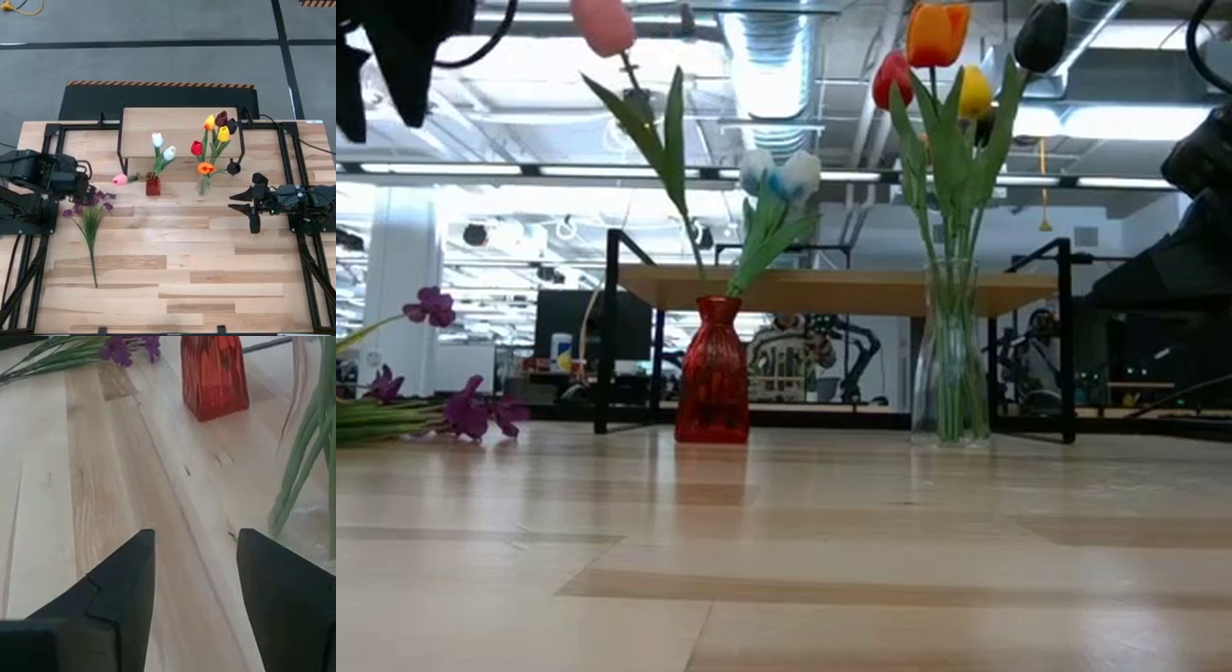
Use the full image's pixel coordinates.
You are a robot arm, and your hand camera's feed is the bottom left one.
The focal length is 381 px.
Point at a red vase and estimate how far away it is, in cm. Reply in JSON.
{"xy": [208, 352], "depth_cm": 33.1}
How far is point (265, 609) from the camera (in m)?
0.085
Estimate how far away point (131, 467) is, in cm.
31.9
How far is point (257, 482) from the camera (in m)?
0.278
